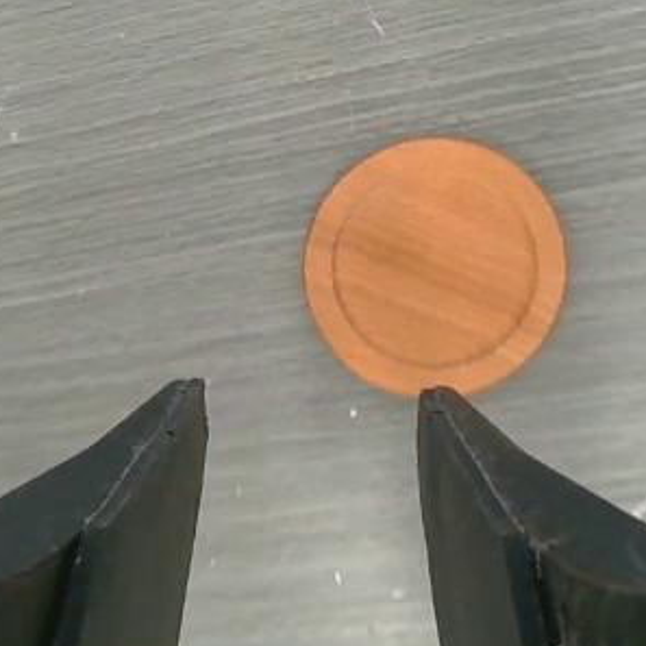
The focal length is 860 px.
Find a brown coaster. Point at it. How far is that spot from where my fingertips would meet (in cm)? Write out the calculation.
Where the fingertips would meet: at (308, 401), depth ~ 14.9 cm
Brown coaster: at (436, 244), depth ~ 29.3 cm
Forward = object depth - fingertip depth = 29.3 - 14.9 = 14.4 cm
Right of the fingertips ~ 4.1 cm
Down from the fingertips ~ -3.6 cm
Distance = sqrt(forward**2 + right**2 + down**2) = sqrt(14.4**2 + 4.1**2 + (-3.6)**2) = 15.4 cm
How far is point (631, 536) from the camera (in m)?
0.08
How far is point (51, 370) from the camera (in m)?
0.32
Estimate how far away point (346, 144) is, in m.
0.31
